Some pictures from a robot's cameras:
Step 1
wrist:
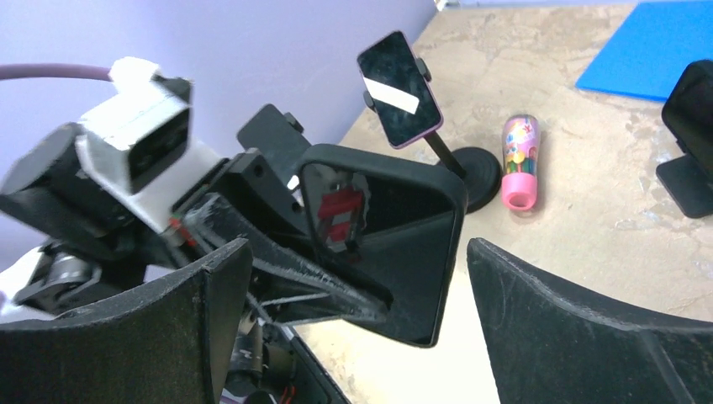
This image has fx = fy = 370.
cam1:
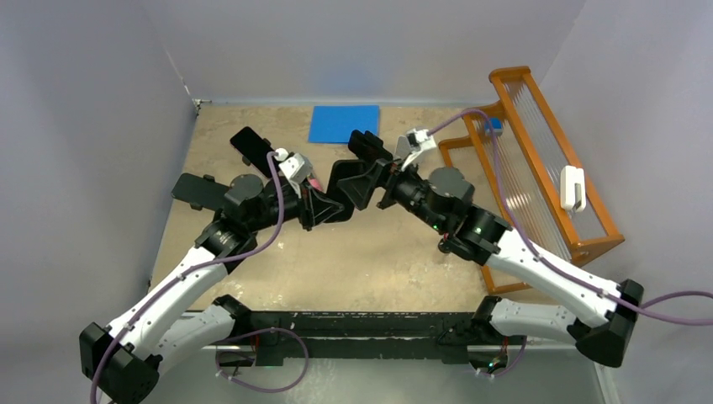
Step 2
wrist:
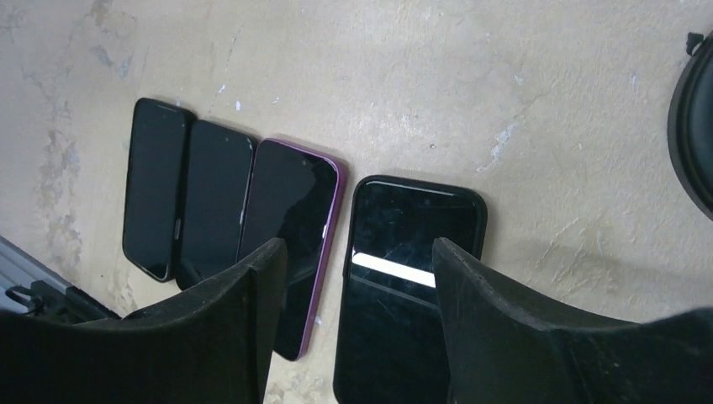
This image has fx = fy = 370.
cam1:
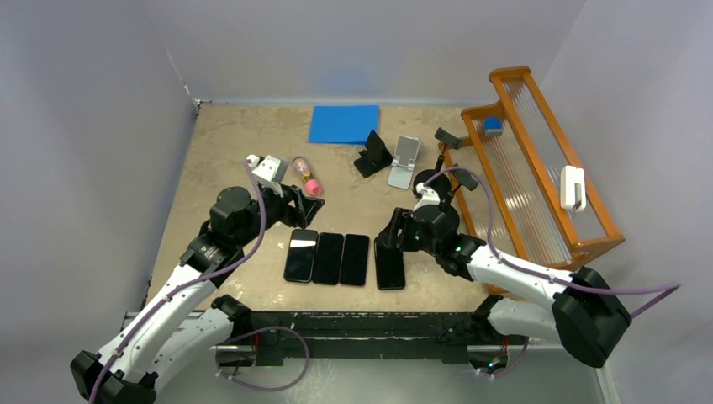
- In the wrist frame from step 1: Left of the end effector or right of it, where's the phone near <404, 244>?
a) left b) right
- b
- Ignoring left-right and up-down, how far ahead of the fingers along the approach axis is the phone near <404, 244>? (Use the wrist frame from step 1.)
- 0.012 m
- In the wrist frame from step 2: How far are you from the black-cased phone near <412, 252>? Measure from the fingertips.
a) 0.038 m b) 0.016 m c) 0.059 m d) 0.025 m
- c
